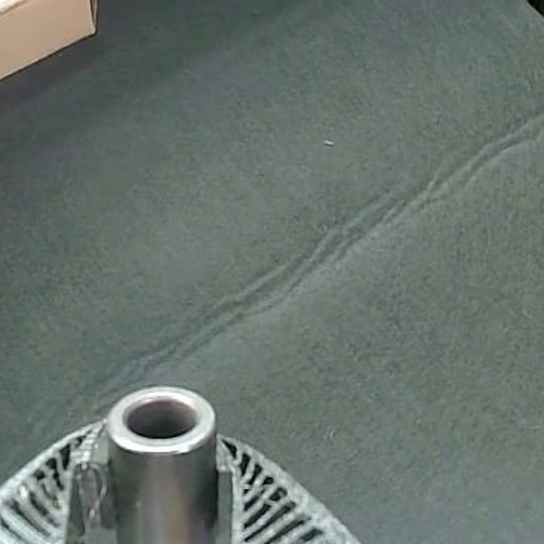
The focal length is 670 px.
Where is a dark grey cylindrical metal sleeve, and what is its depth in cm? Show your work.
Position in the image: (163, 518)
Endpoints: (115, 496), (217, 493)
Size in the image = √((217 − 115)² + (496 − 493)²) = 102 px
Real size ≈ 1.8 cm
Depth = focal length × real size ÷ size in the image = 670 × 1.8 ÷ 102 = 11.8 cm
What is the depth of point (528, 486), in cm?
32.1
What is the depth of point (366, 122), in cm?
37.6
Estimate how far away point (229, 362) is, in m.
0.336
